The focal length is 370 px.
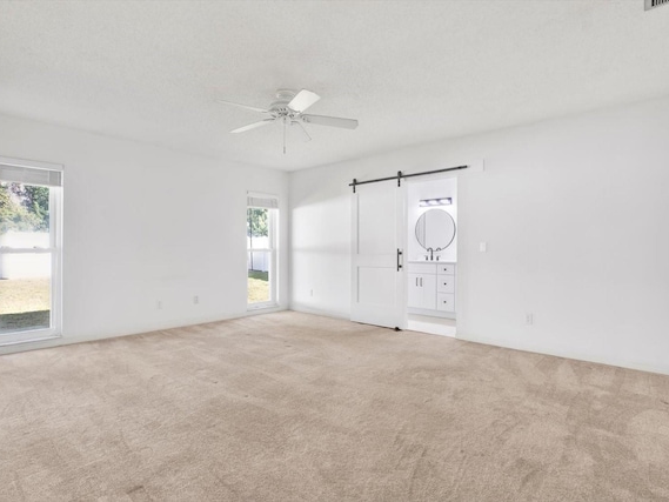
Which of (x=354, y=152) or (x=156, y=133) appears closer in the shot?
(x=156, y=133)

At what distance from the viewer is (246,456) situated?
2189 millimetres

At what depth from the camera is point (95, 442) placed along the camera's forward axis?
7.75 feet

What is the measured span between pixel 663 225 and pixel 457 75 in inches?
98.3

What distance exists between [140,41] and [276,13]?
1080 mm

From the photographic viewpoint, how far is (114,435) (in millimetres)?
2447

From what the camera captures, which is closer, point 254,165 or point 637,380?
point 637,380

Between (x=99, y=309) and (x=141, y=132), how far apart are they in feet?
7.83

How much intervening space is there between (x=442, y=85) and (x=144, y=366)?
402 centimetres

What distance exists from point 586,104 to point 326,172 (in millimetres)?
4017

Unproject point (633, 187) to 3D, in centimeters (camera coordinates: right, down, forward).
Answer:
(302, -64, 372)

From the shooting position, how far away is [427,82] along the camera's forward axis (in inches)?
131

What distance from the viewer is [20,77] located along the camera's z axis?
3287 mm

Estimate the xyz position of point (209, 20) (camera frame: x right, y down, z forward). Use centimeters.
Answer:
(-81, -150, 245)

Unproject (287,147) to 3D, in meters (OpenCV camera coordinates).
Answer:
(-0.70, -1.53, 5.55)

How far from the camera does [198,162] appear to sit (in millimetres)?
6012

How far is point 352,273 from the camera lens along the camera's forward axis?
20.7 ft

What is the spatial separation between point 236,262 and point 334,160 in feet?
8.02

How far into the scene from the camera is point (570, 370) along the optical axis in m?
3.65

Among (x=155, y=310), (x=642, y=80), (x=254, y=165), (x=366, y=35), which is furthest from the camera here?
(x=254, y=165)

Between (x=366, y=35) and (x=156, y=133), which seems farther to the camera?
(x=156, y=133)

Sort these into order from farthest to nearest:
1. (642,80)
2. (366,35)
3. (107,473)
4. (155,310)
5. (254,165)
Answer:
(254,165) > (155,310) > (642,80) > (366,35) > (107,473)

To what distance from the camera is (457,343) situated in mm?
4727
